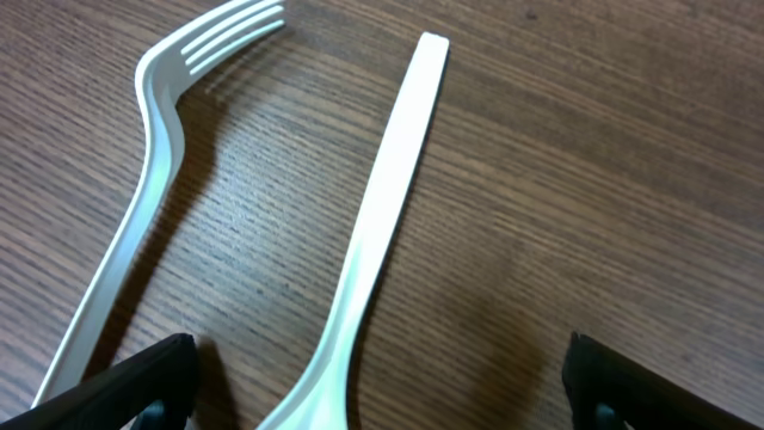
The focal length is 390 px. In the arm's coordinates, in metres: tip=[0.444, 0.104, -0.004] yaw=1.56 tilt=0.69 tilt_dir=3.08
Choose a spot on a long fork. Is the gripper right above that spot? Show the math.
Long fork: at (213, 36)
Spot straight below the gripper: (377, 348)
Offset right in the picture ≈ -0.051 m
Offset up in the picture ≈ 0.090 m
Picture right, in the arm's axes = (cos(yaw), sin(yaw)) = (cos(1.56), sin(1.56)) = (0.011, 1.000)
Picture up, in the arm's axes = (-sin(yaw), cos(yaw)) = (-1.000, 0.011)
Move = offset right · picture right + offset up · picture up = -0.051 · (0.011, 1.000) + 0.090 · (-1.000, 0.011) = (-0.091, -0.050) m
New position = tip + move = (0.444, 0.104) + (-0.091, -0.050) = (0.353, 0.054) m
Distance to move = √((-0.091)² + (-0.050)²) = 0.104 m
Lined up (within 0.02 m)? 0.104 ≥ 0.02, so no
